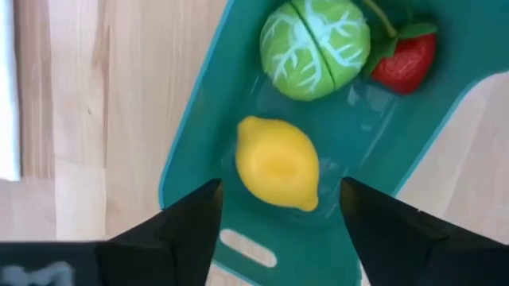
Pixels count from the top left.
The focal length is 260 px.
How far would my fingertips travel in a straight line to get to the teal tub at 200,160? 5.5 cm
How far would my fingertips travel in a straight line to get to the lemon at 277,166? 1.5 cm
